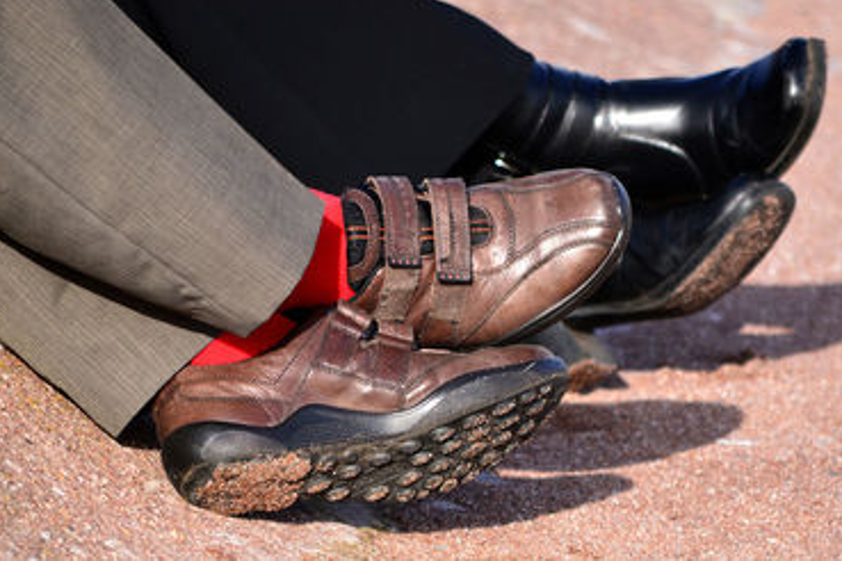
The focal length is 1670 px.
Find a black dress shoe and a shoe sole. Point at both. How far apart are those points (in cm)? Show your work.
Black dress shoe: at (662, 126), depth ~ 138.9 cm
Shoe sole: at (368, 445), depth ~ 102.4 cm
Offset in the image plane ~ 33.4 cm
Depth offset = 138.9 - 102.4 = 36.5 cm
Total distance = sqrt(offset in the image plane**2 + depth offset**2) = sqrt(33.4**2 + 36.5**2) = 49.5 cm
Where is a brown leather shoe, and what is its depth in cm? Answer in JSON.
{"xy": [350, 418], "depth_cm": 103.3}
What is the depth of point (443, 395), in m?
1.038
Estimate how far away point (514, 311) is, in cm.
110.5
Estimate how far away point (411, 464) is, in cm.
104.0
